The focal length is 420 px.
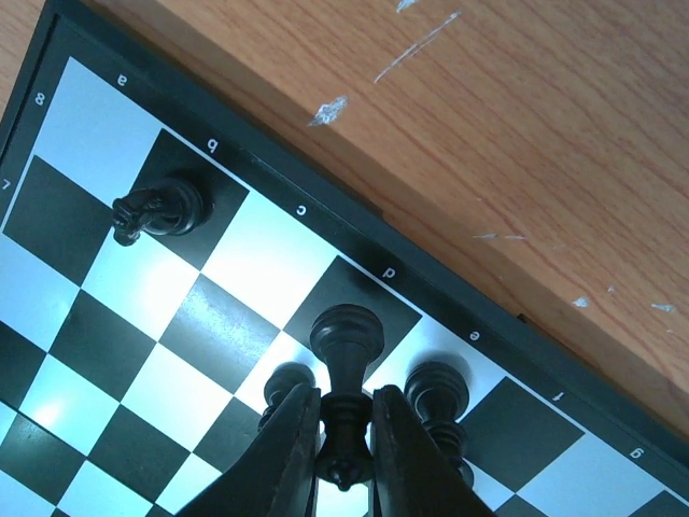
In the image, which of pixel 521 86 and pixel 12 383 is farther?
pixel 12 383

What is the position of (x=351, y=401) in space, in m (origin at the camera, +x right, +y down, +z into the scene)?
(0.001, 0.028, 0.083)

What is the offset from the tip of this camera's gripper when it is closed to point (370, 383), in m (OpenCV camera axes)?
(0.007, 0.006, 0.039)

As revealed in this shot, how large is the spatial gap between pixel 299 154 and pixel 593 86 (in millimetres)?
87

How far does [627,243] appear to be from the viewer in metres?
0.128

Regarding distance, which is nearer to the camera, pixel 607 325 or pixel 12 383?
pixel 607 325

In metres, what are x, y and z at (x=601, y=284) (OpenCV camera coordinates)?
(0.081, 0.009, 0.133)

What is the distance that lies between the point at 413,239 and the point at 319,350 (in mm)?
50

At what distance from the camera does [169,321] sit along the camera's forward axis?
5.49 inches

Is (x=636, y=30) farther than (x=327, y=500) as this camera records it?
No

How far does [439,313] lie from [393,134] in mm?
56

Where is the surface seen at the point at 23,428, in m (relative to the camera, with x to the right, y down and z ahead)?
(-0.125, 0.066, 0.162)

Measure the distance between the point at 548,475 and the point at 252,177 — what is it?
0.435 ft

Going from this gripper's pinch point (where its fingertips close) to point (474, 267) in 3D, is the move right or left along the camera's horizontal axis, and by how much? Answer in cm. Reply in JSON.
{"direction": "right", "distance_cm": 4.1}

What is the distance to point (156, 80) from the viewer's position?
4.65 inches

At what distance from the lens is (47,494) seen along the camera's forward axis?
0.170 metres

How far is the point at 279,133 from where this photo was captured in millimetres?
133

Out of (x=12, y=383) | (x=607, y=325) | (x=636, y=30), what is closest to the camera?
(x=636, y=30)

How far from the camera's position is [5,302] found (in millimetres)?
147

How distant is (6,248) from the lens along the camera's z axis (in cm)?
14.1

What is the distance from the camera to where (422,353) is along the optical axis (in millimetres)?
129

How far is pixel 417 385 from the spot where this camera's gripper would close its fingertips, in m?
0.037

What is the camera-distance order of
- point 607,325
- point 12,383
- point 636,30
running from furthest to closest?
point 12,383, point 607,325, point 636,30

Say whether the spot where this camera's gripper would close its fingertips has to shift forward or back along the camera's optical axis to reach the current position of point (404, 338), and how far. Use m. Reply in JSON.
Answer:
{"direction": "forward", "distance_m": 0.034}

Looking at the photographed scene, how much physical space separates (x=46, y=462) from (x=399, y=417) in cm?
16.7

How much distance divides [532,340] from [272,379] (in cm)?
8.1

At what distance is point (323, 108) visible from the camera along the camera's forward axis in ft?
0.426
